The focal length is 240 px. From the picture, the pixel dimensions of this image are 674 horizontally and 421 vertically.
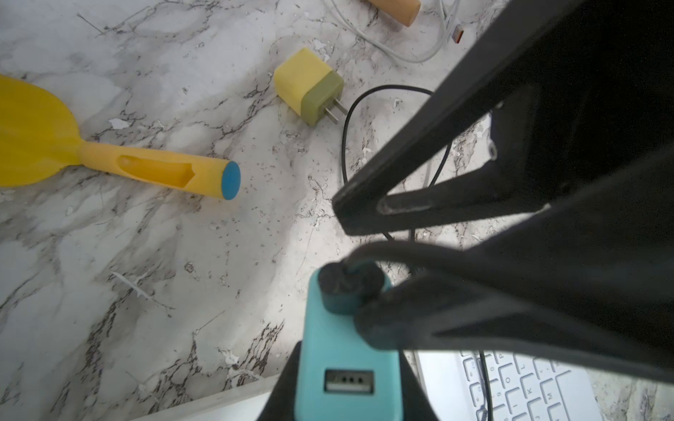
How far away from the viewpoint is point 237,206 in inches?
7.47

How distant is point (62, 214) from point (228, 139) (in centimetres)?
11.8

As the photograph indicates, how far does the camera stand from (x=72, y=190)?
0.172 meters

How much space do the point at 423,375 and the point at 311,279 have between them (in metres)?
0.160

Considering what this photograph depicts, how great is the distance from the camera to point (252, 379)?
0.538 feet

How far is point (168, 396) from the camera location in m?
0.154

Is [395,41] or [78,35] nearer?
[78,35]

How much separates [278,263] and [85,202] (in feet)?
0.455

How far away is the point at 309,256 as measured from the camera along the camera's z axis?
191 mm

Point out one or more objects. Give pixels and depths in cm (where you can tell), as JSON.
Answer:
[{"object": "loose yellow charger", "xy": [308, 86], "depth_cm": 19.6}, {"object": "black plug", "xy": [346, 288]}, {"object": "teal charger", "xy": [344, 363]}]

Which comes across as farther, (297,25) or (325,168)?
(297,25)

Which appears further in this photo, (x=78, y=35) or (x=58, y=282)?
(x=78, y=35)

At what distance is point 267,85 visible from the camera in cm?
22.0

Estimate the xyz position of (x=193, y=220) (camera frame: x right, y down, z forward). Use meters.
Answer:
(-0.106, 0.007, 0.182)

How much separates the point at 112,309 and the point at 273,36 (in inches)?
9.62

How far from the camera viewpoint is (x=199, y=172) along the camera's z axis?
15.9 centimetres

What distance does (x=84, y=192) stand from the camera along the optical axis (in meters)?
0.173

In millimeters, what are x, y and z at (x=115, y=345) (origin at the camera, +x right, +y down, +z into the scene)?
(-141, 80, 155)
